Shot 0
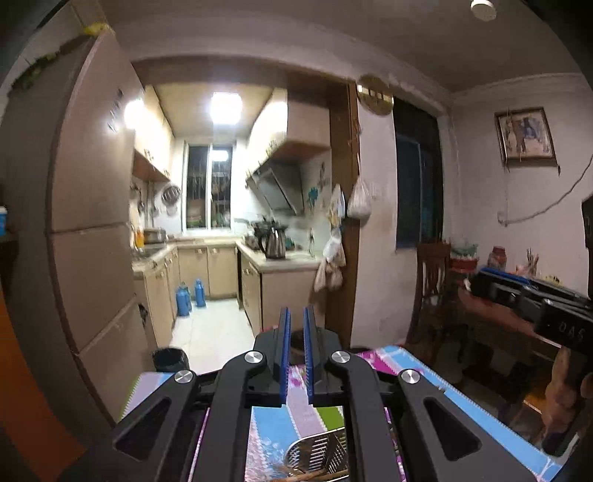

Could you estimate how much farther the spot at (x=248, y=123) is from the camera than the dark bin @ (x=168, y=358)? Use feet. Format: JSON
{"result_ft": 4.4}
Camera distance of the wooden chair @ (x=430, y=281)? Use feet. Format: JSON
{"result_ft": 5.6}
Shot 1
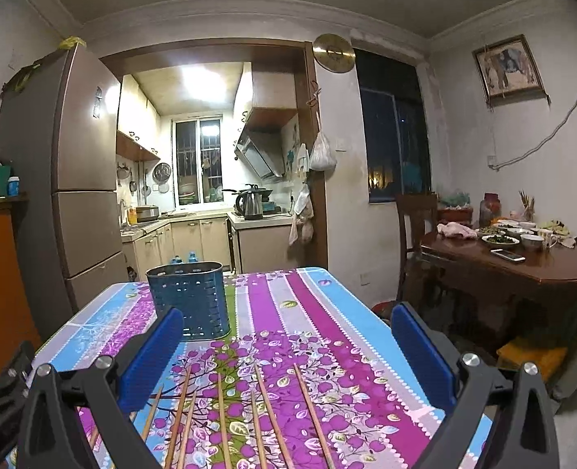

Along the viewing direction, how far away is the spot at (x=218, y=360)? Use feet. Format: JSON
{"result_ft": 1.3}
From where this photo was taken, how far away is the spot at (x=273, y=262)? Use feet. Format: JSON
{"result_ft": 6.3}
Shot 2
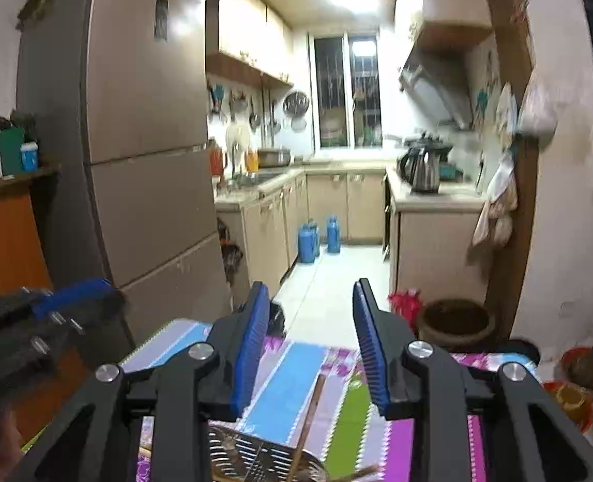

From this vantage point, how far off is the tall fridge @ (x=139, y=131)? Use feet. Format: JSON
{"result_ft": 2.7}
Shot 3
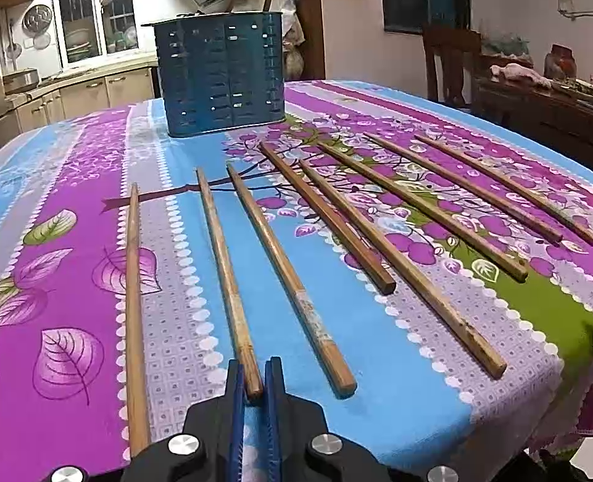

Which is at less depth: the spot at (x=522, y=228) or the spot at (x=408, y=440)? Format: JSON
{"result": "spot at (x=408, y=440)"}
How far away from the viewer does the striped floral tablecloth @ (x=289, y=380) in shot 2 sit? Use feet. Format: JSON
{"result_ft": 1.7}
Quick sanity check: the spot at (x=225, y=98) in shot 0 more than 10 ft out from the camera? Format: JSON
{"result": false}
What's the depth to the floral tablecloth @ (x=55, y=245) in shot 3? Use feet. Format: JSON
{"result_ft": 0.7}
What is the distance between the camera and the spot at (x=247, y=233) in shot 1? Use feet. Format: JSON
{"result_ft": 6.0}
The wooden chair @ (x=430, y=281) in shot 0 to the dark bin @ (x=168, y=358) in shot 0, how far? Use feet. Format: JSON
{"result_ft": 6.9}
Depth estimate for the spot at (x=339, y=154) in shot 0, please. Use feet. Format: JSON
{"result_ft": 4.9}
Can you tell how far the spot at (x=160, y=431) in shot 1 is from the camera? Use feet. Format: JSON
{"result_ft": 0.7}
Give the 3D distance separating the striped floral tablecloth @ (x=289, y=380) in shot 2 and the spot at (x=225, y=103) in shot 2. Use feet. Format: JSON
{"result_ft": 8.1}
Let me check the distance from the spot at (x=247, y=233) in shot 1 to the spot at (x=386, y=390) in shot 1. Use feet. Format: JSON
{"result_ft": 5.3}
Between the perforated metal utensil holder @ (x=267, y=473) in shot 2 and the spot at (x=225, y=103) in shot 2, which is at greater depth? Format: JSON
{"result": "spot at (x=225, y=103) in shot 2"}
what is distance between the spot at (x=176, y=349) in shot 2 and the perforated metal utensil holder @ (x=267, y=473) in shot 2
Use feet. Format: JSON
{"result_ft": 1.3}
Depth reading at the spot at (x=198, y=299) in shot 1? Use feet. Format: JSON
{"result_ft": 1.4}
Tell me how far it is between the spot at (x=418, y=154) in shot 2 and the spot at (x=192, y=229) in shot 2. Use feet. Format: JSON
{"result_ft": 3.8}
